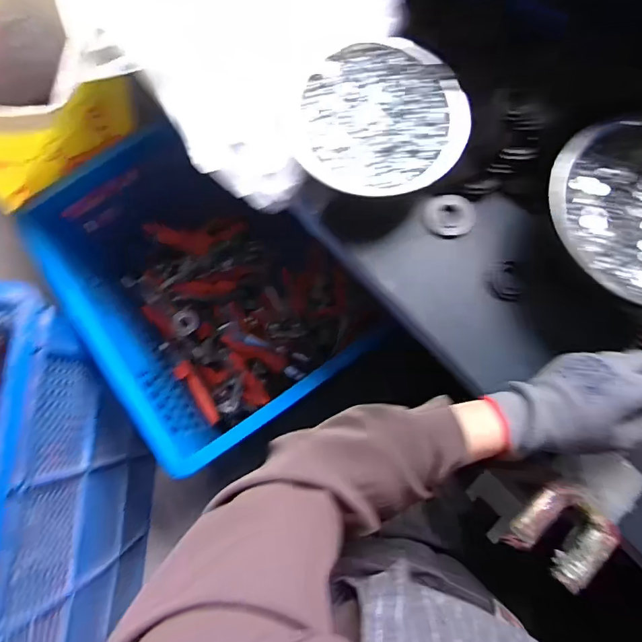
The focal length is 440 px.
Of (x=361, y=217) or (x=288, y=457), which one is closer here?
(x=288, y=457)

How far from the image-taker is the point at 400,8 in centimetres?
50.5

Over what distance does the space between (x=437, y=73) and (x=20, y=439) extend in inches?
24.00

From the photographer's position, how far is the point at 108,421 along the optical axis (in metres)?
0.73

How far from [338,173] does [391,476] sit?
280 mm

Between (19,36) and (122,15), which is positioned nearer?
(122,15)

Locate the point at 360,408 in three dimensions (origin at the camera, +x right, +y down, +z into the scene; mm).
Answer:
(35, 78, 396)

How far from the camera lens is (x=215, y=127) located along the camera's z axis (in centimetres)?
48.1

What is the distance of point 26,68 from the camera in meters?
0.72

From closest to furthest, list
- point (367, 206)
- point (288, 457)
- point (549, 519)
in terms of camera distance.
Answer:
point (288, 457), point (549, 519), point (367, 206)

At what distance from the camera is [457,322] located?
17.91 inches

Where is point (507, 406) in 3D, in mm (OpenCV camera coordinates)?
(157, 72, 375)

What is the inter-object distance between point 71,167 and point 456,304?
23.23 inches

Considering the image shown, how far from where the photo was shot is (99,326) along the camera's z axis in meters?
0.66

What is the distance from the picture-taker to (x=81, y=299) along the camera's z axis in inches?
26.08

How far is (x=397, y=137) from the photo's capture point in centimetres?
43.8

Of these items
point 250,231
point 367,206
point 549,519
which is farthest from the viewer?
point 250,231

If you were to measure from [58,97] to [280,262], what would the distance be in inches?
22.88

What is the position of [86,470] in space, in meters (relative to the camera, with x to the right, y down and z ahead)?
(-0.354, 0.226, 0.671)

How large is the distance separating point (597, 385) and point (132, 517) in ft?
2.69

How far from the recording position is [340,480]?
340mm

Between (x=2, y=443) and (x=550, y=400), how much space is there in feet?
1.85

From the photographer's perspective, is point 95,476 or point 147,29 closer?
point 147,29
